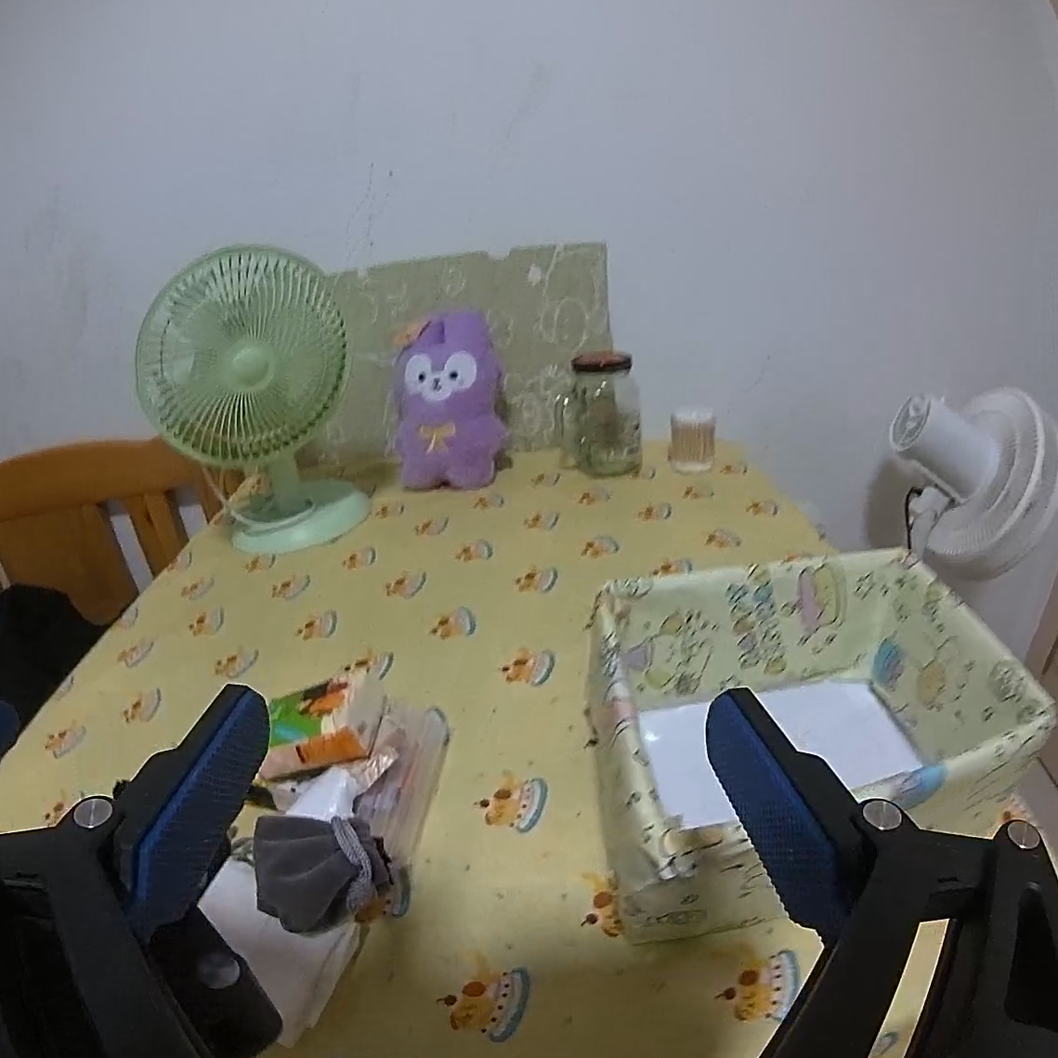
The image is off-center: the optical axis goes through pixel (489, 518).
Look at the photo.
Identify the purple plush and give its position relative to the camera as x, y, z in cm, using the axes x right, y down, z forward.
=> (-4.0, -12.0, 67.2)
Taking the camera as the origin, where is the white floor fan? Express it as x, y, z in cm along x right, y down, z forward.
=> (65.6, -2.4, 59.8)
